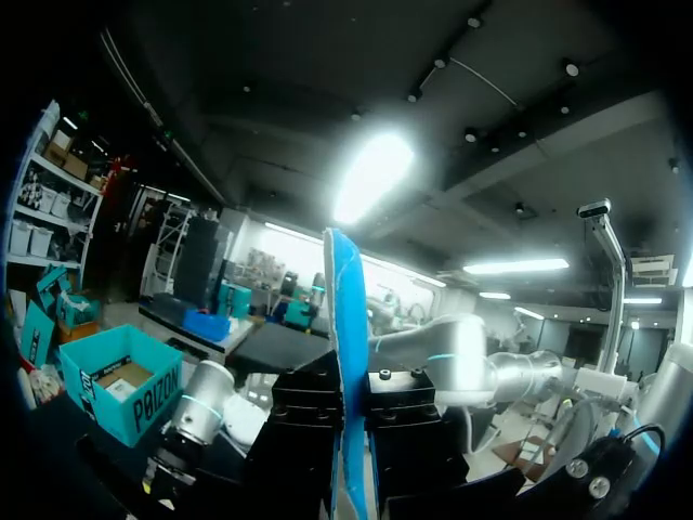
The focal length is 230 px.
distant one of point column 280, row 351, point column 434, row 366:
point column 280, row 351
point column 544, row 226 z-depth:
2.94 meters
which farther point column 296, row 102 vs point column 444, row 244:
point column 444, row 244
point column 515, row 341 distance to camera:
4.49 meters
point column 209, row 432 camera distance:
0.29 meters
